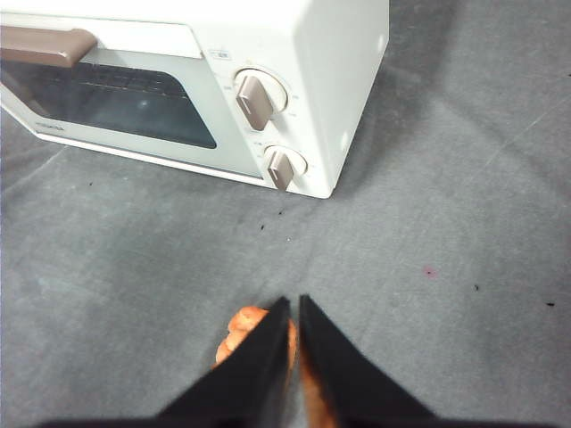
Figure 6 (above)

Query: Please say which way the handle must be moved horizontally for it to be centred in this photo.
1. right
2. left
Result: 1
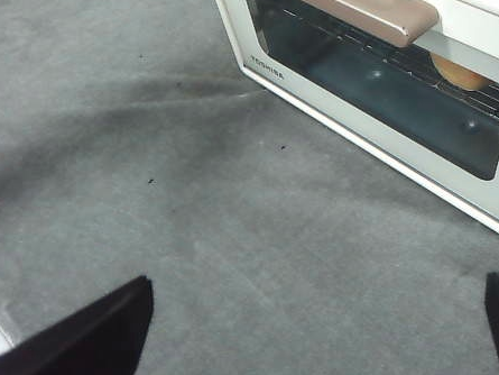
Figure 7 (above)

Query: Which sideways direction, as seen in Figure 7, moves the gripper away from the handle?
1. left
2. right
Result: 1
